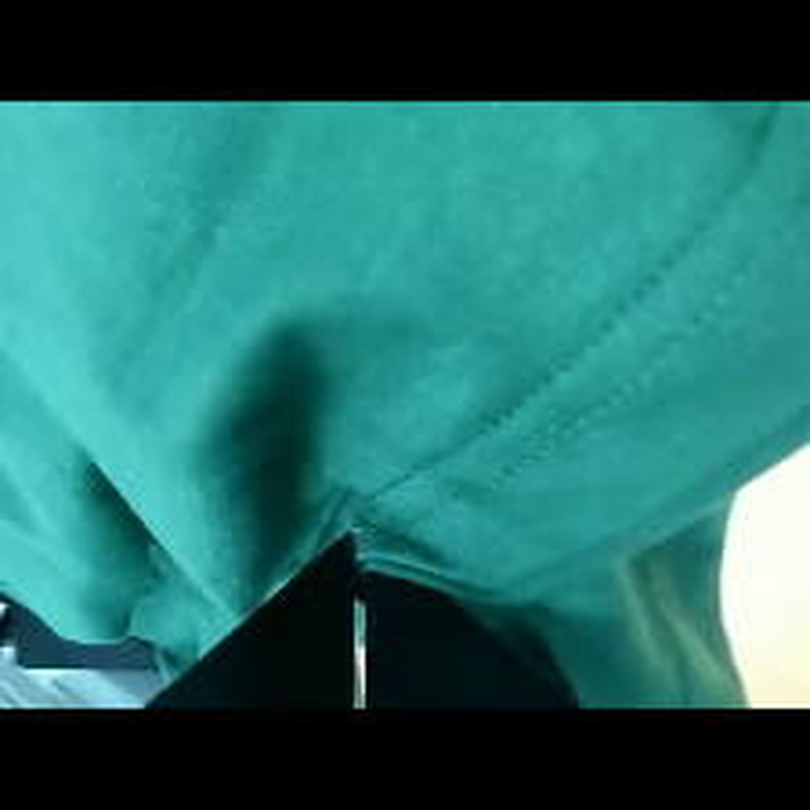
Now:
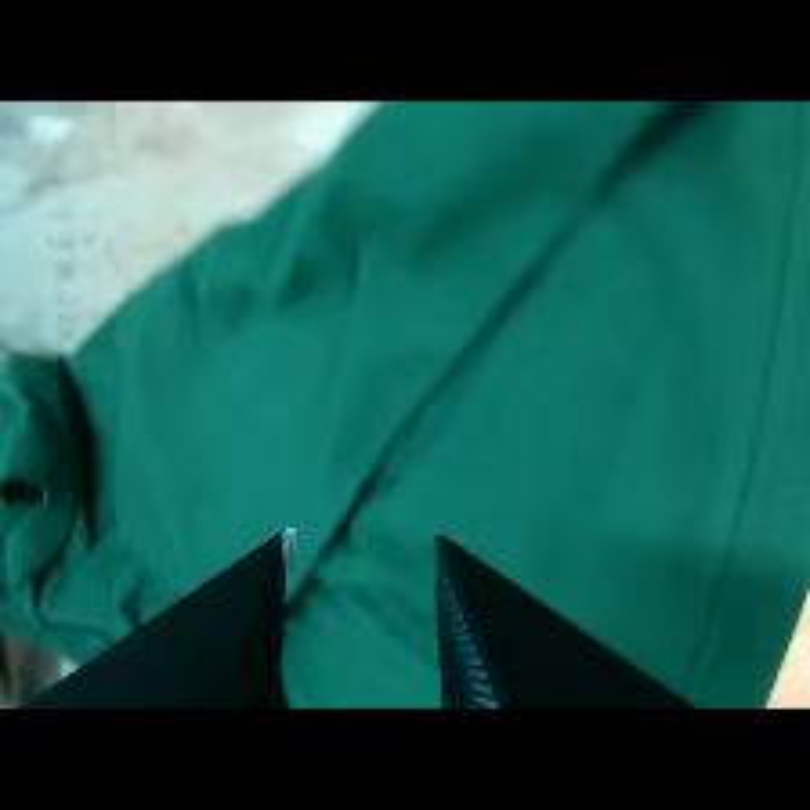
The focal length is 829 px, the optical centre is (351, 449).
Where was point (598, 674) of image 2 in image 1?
on the gripper
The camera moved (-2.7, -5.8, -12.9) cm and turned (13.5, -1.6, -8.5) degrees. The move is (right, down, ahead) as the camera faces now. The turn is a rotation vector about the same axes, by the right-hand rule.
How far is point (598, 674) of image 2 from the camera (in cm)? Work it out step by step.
Match in image 1: it moves with the camera, so can't triangulate
Estimated depth ≈ 14.9 cm
